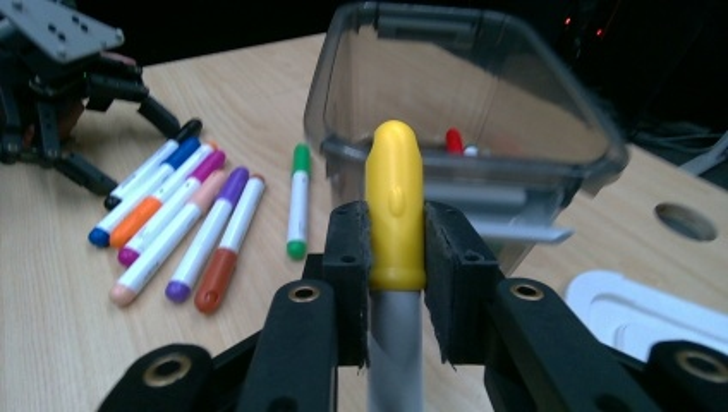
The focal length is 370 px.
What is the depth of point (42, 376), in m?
0.211
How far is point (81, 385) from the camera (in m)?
0.209
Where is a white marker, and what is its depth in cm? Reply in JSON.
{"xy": [139, 272], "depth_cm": 25.1}
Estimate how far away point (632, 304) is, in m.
0.265
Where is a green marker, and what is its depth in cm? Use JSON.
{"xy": [301, 155], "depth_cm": 34.9}
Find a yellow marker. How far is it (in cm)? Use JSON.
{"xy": [395, 194], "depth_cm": 10.4}
